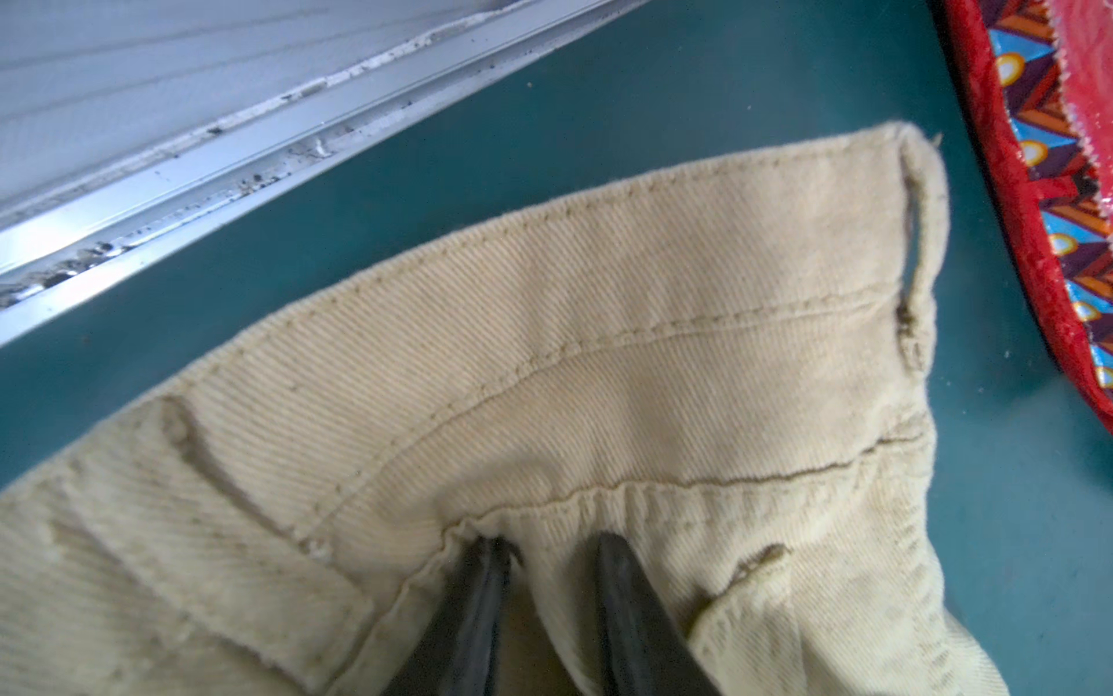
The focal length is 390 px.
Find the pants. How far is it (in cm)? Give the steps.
Pixel: (602, 361)
Endpoints: (122, 409), (929, 409)
Span in the image = 929 - 122 = 807 px
Actual span ≈ 17.6 cm
Distance from the camera = focal length · actual span / span in the image = 390 · 17.6 / 807 = 8.5 cm
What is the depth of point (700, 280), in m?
0.085
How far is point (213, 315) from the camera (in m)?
0.082
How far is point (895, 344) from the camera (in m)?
0.096
